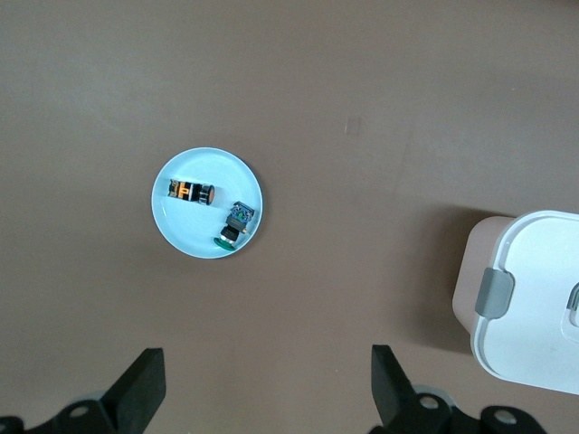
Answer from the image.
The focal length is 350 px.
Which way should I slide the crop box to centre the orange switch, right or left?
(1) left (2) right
(1) left
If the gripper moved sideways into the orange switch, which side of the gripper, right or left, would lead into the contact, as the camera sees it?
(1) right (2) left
(2) left
